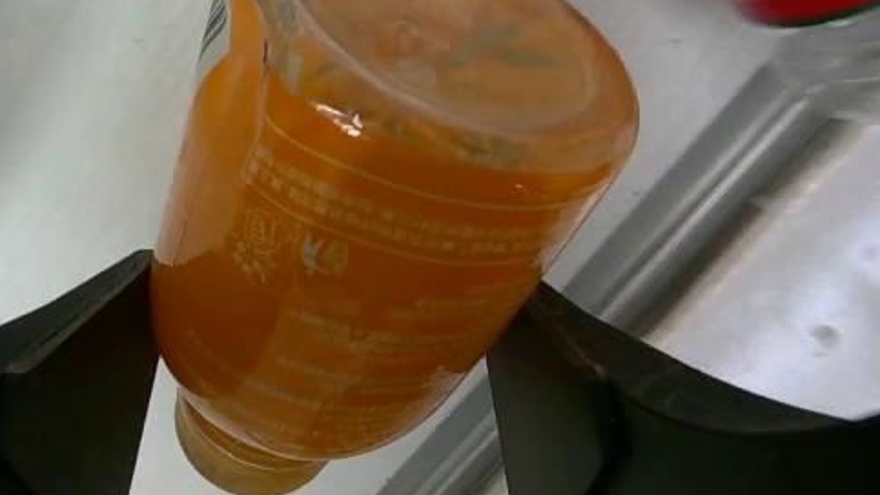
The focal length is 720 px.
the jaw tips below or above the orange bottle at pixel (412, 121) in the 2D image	below
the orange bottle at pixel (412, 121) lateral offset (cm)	1.3 right
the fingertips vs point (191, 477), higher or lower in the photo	higher
